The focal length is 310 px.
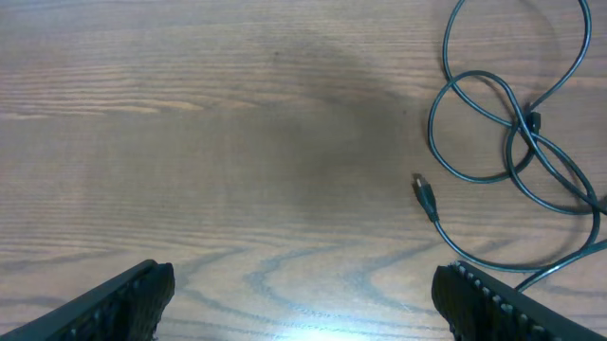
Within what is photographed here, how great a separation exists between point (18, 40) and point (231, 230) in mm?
453

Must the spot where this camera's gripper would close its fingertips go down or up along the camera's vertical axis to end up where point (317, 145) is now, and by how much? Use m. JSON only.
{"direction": "up", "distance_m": 0.065}

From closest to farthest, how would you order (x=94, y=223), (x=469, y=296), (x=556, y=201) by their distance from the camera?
(x=469, y=296)
(x=556, y=201)
(x=94, y=223)

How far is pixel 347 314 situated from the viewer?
32.5 centimetres

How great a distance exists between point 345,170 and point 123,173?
0.916ft

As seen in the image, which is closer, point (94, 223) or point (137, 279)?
point (137, 279)

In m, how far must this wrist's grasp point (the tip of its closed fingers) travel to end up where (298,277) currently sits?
0.258

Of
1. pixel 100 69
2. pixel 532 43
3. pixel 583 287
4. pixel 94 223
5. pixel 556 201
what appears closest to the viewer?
pixel 583 287

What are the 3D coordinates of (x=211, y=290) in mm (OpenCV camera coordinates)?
(-104, 133, 340)

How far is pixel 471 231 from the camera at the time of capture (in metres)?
0.341

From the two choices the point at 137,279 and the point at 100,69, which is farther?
the point at 100,69

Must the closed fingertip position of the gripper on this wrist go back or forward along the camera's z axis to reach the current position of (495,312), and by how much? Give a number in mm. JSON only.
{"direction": "back", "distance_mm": 20}

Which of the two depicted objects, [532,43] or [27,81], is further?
[27,81]

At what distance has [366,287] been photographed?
0.332 m

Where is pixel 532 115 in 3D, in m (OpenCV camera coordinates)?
(0.274, -0.067, 0.368)

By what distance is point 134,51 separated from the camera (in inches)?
17.48

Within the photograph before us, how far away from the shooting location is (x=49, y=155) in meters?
0.402

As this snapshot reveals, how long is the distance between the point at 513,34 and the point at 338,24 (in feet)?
0.784

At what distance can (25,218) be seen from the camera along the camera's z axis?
1.244ft

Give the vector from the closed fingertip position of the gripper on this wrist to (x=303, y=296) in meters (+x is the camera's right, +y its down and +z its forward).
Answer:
(-0.002, 0.103, 0.238)

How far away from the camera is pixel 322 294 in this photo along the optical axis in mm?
332

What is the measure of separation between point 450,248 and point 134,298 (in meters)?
0.331

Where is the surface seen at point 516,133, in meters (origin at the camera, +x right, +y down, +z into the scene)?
(0.257, -0.046, 0.373)

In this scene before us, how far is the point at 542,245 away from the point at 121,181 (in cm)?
49.7

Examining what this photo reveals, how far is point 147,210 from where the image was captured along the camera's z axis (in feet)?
1.220

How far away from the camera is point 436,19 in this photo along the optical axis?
16.91 inches

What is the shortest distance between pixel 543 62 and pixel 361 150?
0.891 ft
